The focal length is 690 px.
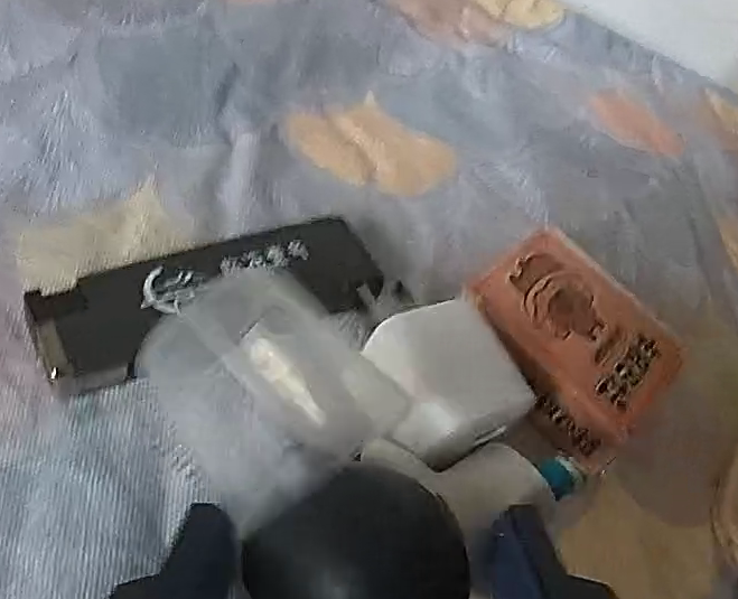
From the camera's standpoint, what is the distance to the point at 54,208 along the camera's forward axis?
0.514 ft

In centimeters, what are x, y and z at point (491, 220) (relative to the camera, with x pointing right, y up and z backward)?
(3.8, 2.5, -21.1)

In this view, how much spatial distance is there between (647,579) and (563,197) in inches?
5.24

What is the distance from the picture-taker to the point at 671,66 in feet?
1.137

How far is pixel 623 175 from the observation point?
10.10 inches

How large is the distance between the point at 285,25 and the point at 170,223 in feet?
0.305

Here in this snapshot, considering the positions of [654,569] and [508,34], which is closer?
[654,569]

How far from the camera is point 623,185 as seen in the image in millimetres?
252

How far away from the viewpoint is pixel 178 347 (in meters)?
0.121

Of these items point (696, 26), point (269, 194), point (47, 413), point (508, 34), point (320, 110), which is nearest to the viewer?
point (47, 413)

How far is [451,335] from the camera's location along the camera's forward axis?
0.463 feet

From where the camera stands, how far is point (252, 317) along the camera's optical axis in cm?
12.4

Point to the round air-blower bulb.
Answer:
(355, 578)

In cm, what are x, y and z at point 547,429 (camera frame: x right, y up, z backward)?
(4.4, -3.1, -16.3)

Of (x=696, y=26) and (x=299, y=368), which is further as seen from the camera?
(x=696, y=26)

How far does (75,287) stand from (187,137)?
6.7 centimetres

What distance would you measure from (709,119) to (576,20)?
92 mm

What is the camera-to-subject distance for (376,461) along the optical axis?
0.380 ft
